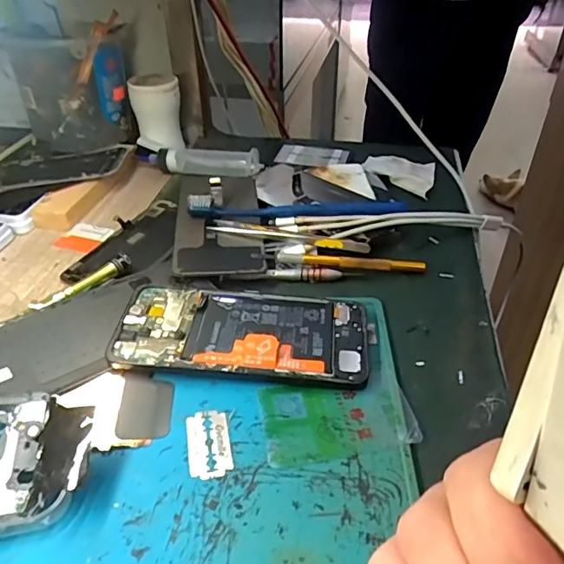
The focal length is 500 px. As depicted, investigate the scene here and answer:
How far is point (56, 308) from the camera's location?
341 mm

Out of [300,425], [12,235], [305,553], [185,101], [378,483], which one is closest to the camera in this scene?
[305,553]

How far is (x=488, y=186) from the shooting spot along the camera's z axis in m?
2.043

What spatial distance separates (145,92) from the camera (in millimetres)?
526

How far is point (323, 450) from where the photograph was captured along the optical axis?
10.62 inches

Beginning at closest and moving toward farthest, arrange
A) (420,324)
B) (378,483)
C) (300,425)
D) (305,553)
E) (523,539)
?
(523,539) < (305,553) < (378,483) < (300,425) < (420,324)

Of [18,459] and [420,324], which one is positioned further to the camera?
[420,324]

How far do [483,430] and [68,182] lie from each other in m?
0.425

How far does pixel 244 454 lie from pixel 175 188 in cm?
31.7

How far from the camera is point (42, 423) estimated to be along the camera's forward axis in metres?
0.260

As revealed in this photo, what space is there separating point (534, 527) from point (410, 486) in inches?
5.61

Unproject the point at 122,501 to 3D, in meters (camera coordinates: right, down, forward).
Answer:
(-0.079, 0.109, 0.249)

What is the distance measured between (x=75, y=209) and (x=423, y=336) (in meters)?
0.327

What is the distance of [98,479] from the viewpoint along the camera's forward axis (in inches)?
10.13

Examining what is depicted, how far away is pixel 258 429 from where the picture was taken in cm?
28.1

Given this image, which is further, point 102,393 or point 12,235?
point 12,235

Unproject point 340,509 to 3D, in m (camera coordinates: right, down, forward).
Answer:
(0.029, 0.111, 0.244)

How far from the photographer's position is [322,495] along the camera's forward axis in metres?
0.250

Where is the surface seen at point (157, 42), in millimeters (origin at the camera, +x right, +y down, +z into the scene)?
(-143, -274, 572)

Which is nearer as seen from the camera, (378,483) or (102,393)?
(378,483)

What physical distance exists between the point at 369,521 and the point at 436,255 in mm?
238

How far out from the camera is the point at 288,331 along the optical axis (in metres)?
0.326

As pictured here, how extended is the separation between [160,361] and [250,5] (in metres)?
1.048
